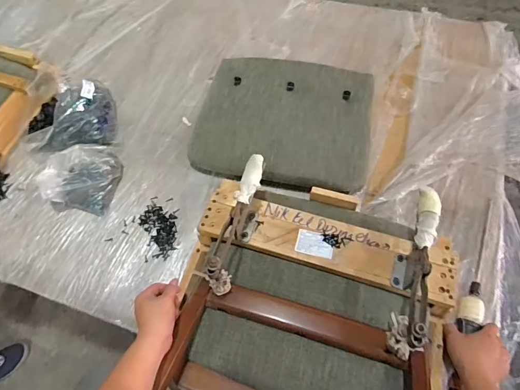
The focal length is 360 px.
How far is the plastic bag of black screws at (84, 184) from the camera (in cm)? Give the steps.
Opposite edges: (35, 179), (121, 179)
Real size ≈ 21.1 cm
Size in the image = 121 − 35 = 86 px
Distance from the camera = focal length × real size ÷ size in the image = 360 × 21.1 ÷ 86 = 88.3 cm
